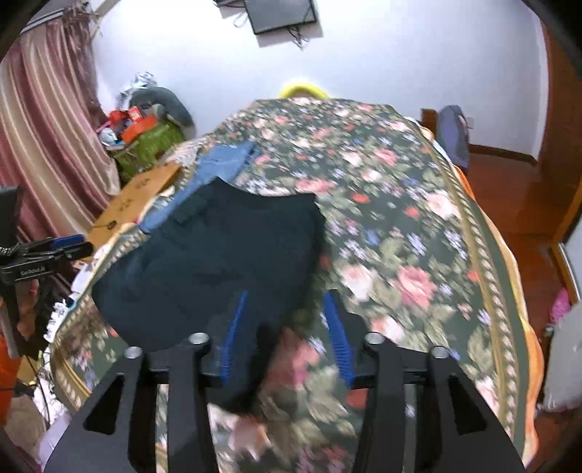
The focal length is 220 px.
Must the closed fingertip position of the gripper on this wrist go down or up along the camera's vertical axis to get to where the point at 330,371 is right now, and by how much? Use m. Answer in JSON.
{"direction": "down", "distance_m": 0.070}

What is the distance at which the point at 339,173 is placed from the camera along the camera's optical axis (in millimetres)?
390

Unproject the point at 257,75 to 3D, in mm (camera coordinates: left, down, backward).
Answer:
(180, -1111, -1186)

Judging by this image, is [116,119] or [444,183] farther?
[116,119]

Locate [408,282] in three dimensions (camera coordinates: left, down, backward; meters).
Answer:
(-0.141, 0.045, -0.226)

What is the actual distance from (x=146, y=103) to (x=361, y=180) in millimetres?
1693

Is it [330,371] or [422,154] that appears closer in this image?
[330,371]

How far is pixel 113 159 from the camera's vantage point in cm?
130.7

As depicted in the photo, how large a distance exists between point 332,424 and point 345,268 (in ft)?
0.569

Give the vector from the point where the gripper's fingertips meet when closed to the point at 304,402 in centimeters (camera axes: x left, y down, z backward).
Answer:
(-1.4, 8.4, -0.8)

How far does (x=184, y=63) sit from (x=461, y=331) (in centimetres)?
191.9

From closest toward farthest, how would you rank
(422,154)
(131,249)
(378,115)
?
(422,154) → (131,249) → (378,115)

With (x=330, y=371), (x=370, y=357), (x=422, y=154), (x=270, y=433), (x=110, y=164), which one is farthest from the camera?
(x=110, y=164)

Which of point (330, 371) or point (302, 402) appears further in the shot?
point (330, 371)

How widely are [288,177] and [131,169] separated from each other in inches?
63.75

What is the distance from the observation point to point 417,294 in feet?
0.697

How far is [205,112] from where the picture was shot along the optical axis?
56.53 inches

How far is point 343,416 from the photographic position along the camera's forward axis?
0.423ft

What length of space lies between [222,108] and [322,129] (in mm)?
1232

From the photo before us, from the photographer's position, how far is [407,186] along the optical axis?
1.046 ft

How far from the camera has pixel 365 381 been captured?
0.061 m

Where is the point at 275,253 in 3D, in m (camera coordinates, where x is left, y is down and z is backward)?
(0.008, 0.011, -0.214)

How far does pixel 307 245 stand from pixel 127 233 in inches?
18.41

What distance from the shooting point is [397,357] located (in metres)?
0.062

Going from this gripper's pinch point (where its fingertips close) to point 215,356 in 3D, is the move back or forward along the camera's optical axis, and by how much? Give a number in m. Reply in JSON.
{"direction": "back", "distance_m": 0.061}

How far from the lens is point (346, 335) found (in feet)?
0.256

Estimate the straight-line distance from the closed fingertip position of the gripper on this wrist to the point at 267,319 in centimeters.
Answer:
4.2
